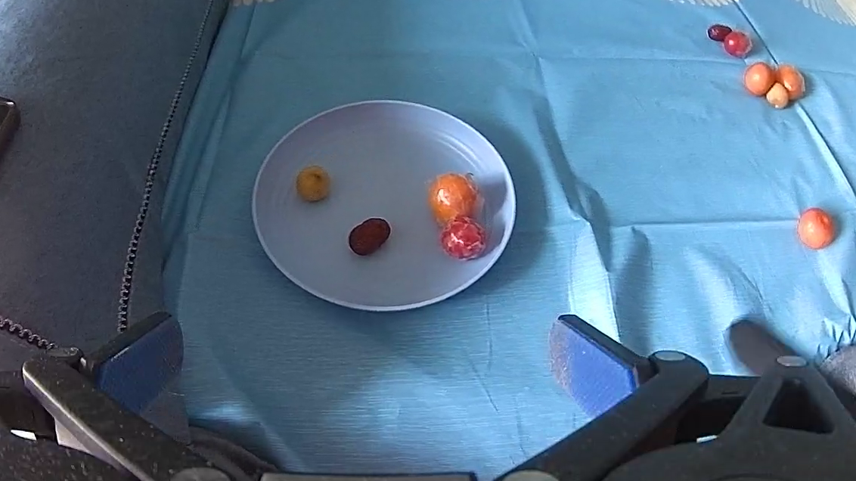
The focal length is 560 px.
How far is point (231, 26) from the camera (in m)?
0.597
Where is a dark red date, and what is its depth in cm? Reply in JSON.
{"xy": [370, 232], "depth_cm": 40.2}
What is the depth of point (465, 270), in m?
0.386
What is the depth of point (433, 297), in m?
0.375
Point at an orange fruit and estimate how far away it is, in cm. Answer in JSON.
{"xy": [451, 194], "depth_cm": 40.2}
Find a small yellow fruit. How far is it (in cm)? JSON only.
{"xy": [311, 181], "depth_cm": 43.0}
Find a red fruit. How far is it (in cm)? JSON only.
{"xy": [463, 239], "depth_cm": 38.7}
